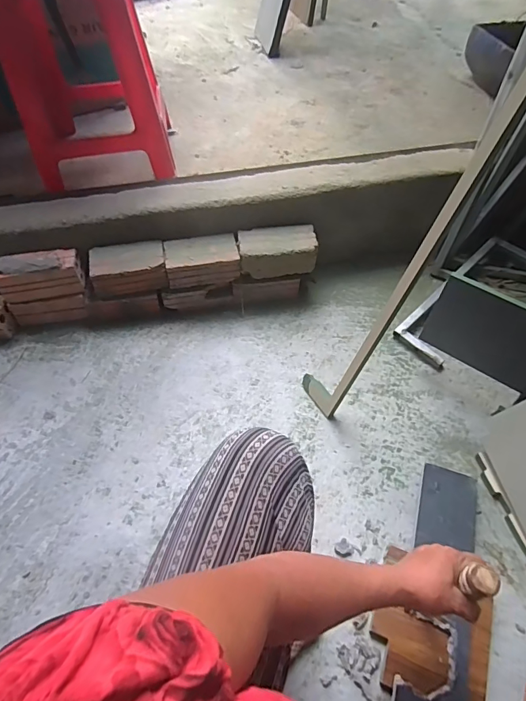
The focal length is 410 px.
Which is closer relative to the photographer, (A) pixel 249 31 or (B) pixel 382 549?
(B) pixel 382 549

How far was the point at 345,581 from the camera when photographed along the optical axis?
0.420 m

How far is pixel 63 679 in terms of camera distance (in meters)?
0.165

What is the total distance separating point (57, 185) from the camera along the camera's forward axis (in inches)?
42.65

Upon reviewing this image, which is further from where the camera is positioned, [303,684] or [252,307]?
[252,307]

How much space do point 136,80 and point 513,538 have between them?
47.38 inches

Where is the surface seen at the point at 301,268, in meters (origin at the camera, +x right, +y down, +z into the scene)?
(0.093, -0.202, 1.009)

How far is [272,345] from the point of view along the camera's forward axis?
993 millimetres

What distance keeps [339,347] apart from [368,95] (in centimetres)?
93.3

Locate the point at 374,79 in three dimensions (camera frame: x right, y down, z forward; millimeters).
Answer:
(388, -947, 1428)

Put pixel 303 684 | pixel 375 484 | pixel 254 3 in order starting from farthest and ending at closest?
pixel 254 3 > pixel 375 484 > pixel 303 684

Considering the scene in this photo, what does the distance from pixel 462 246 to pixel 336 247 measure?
0.356 metres

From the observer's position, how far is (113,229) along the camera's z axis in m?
0.948

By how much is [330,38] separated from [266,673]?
202.2cm

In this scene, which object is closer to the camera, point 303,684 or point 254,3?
point 303,684

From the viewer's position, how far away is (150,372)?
0.939 metres

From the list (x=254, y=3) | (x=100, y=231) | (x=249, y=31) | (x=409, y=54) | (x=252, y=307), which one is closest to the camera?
(x=100, y=231)

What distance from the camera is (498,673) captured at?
0.648 m

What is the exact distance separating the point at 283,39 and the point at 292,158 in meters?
0.858

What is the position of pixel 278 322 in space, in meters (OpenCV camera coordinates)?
(0.037, -0.072, 1.033)

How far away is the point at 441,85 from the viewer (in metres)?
1.402

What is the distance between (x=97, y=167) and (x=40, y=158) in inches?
5.57

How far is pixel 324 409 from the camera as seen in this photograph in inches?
34.50
